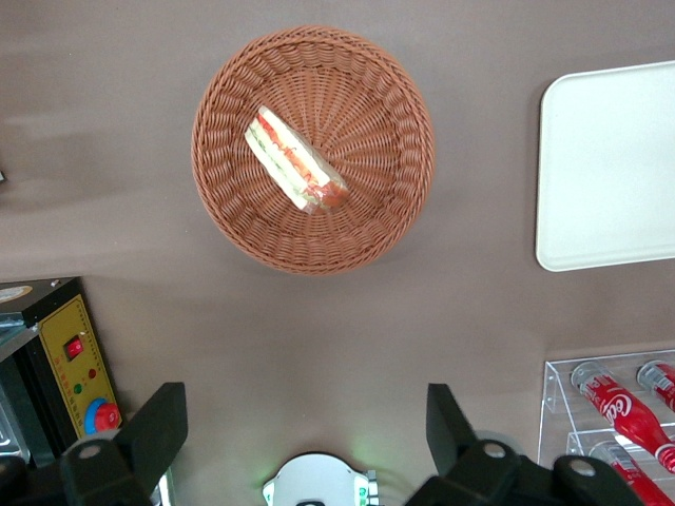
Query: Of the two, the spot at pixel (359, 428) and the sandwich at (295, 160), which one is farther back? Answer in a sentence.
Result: For the spot at pixel (359, 428) versus the sandwich at (295, 160), the deeper object is the spot at pixel (359, 428).
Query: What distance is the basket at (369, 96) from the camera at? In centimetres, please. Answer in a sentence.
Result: The camera sees the basket at (369, 96) at a depth of 50.9 centimeters.
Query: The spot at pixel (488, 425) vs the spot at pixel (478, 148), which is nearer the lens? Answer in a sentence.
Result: In the comparison between the spot at pixel (488, 425) and the spot at pixel (478, 148), the closer to the camera is the spot at pixel (478, 148).
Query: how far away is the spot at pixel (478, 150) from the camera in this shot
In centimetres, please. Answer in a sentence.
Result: The spot at pixel (478, 150) appears at a camera distance of 54.5 centimeters.
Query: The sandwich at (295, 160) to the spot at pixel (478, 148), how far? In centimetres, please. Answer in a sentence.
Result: The actual distance between the sandwich at (295, 160) and the spot at pixel (478, 148) is close to 25.6 centimeters.
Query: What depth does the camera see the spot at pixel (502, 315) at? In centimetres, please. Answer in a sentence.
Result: Seen from the camera, the spot at pixel (502, 315) lies at a depth of 62.7 centimeters.
